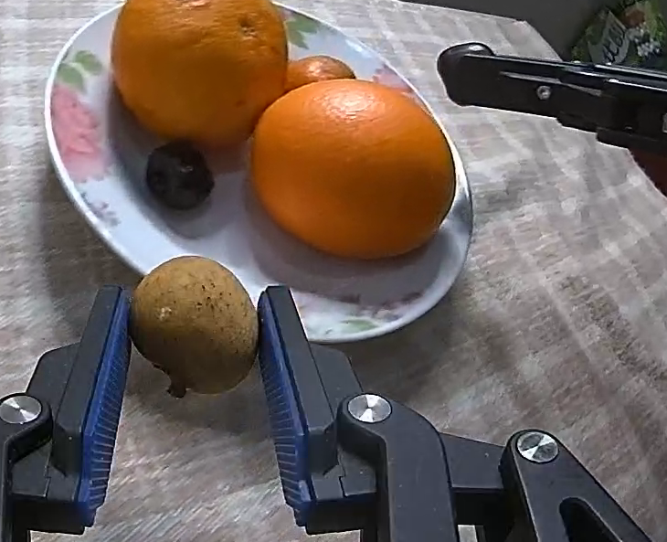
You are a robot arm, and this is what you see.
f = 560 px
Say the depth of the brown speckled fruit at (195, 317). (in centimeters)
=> 10.7 cm
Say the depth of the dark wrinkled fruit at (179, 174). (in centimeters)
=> 18.9 cm
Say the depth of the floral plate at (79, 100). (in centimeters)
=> 18.1 cm
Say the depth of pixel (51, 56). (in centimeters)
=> 22.0 cm
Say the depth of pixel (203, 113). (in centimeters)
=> 18.8 cm
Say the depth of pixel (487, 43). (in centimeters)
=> 42.4 cm
